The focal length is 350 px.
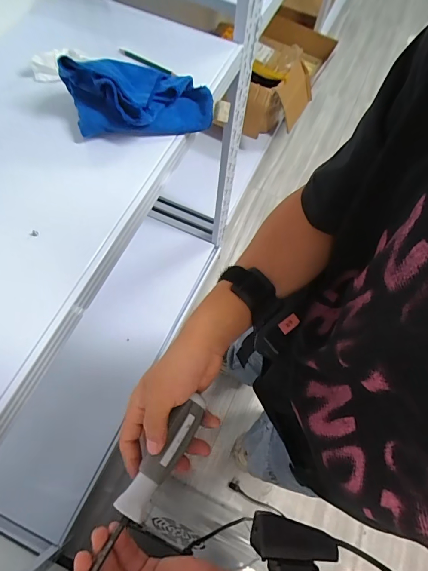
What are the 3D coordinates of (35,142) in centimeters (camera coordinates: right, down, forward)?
(-28.9, -23.2, 56.3)

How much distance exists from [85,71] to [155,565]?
0.600 metres

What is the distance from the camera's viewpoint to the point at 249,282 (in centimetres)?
34.3

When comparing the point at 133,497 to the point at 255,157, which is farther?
the point at 255,157

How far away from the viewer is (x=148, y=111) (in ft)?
1.724

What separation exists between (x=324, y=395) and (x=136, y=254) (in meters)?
1.014

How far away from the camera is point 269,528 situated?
11.86 inches

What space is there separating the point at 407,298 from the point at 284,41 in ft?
5.407

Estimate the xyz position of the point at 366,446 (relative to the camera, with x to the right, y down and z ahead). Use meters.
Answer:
(0.125, 0.131, 0.284)

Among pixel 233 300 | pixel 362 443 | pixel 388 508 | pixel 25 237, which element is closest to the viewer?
pixel 388 508

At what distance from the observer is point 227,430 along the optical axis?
123.5 centimetres

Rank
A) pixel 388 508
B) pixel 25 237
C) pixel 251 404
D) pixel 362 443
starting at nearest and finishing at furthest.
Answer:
pixel 388 508 → pixel 362 443 → pixel 25 237 → pixel 251 404

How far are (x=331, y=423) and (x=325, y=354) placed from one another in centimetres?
6.4

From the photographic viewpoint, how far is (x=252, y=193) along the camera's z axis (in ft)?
5.507

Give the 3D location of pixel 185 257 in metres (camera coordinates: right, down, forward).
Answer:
(-0.110, -0.109, 1.363)

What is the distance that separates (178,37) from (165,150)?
0.297m

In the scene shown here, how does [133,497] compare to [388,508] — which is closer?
[388,508]

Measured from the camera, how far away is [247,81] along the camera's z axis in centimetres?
83.8

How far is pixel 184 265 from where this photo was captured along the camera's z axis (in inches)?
53.94

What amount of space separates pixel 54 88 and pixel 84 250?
286mm

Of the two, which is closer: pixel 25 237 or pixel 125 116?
pixel 125 116

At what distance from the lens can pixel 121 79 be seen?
53.0 cm

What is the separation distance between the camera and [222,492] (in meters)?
1.155
